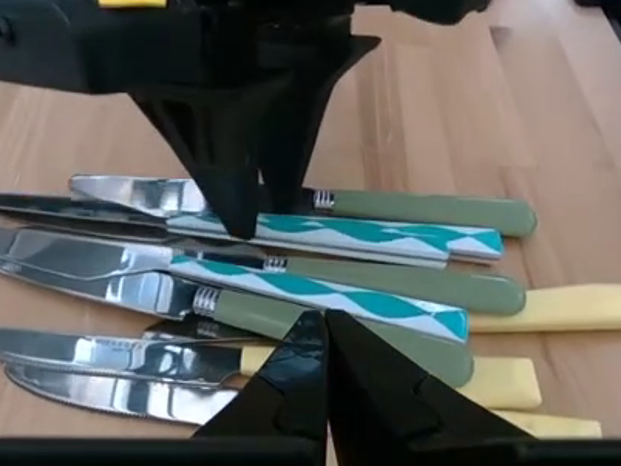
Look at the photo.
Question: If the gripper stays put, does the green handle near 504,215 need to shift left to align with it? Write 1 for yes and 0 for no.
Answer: 1

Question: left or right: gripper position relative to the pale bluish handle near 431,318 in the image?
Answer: left

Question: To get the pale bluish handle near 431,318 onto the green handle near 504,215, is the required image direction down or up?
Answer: up

